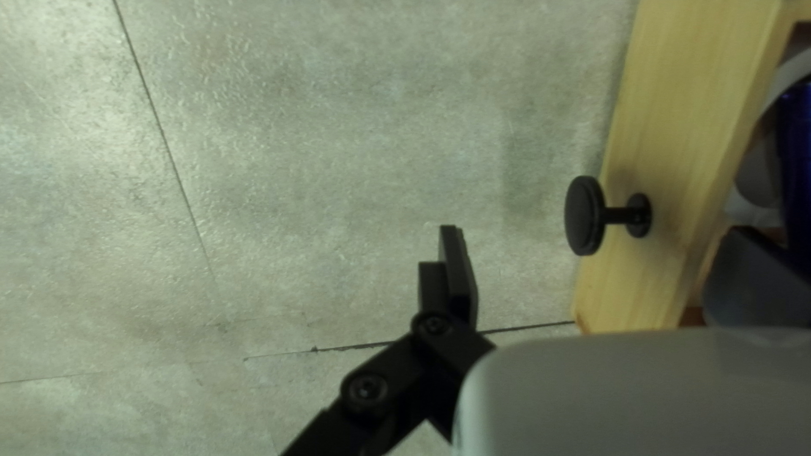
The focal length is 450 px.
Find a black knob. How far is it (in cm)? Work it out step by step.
Position in the image: (589, 215)
Endpoints: (564, 215), (651, 215)
Size in pixels = 651 − 564 = 87 px
Physical size ≈ 3.2 cm
Distance = focal length × physical size ÷ size in pixels = 450 × 3.2 ÷ 87 = 16.6 cm
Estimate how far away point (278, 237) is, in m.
0.214
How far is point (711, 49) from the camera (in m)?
0.127
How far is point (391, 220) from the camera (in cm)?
21.4
